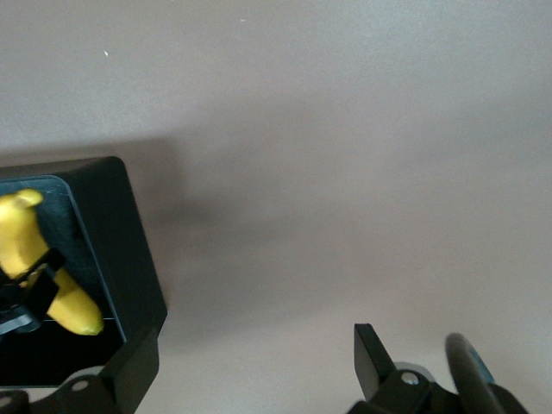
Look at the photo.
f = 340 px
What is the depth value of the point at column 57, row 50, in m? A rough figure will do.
Approximately 0.32 m.

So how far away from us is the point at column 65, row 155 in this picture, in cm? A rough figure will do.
Approximately 36 cm.

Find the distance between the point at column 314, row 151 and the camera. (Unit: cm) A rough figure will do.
Approximately 34 cm.

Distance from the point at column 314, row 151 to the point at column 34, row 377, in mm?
Approximately 384 mm.

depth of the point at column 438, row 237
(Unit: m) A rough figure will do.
Approximately 0.36 m.

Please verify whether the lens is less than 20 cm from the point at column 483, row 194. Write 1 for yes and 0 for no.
0

